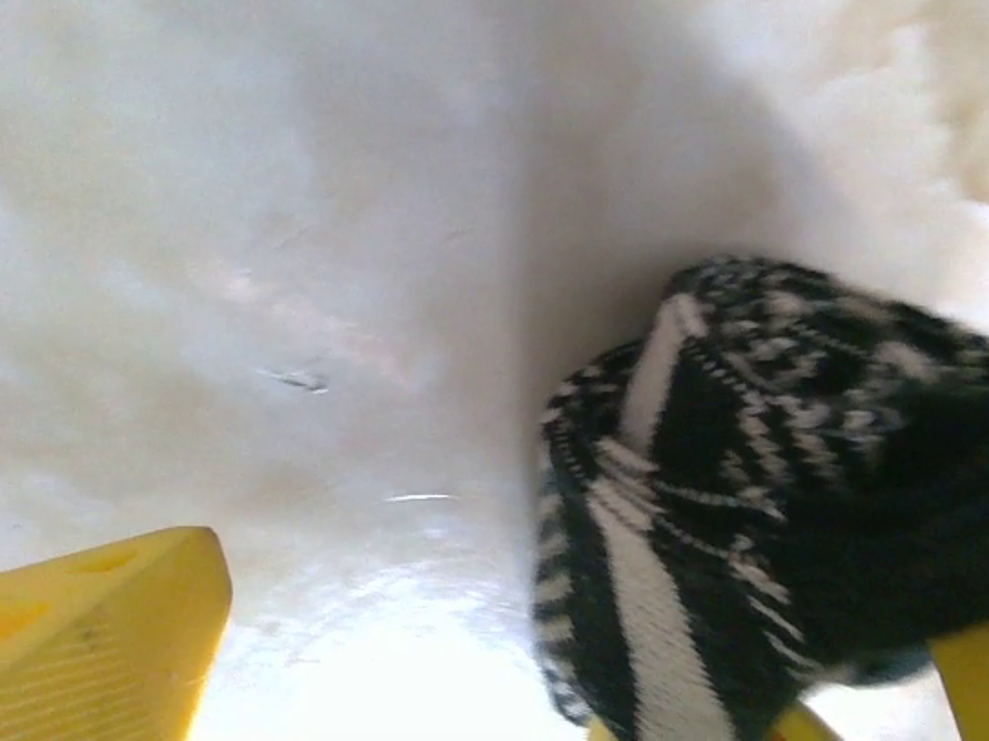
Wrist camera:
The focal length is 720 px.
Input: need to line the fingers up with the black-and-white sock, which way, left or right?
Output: Should be right.
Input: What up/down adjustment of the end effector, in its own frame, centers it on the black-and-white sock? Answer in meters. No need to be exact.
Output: Jog 0.02 metres up.
